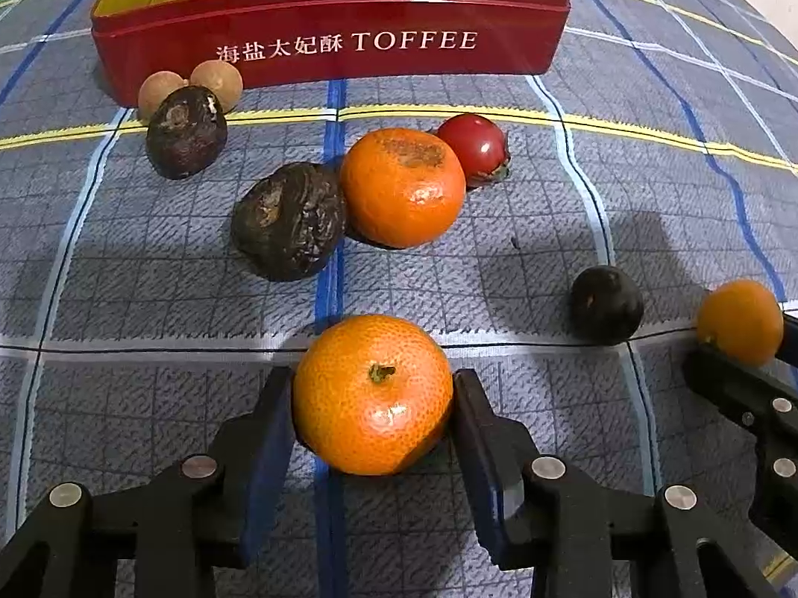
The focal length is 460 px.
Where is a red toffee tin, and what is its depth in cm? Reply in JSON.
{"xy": [328, 42], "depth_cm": 18.9}
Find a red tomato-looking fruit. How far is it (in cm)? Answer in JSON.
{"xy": [473, 148], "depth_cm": 15.8}
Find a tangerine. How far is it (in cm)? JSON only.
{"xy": [373, 394], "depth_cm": 10.0}
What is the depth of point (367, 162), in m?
0.14
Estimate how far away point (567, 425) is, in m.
0.13
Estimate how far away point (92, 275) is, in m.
0.14
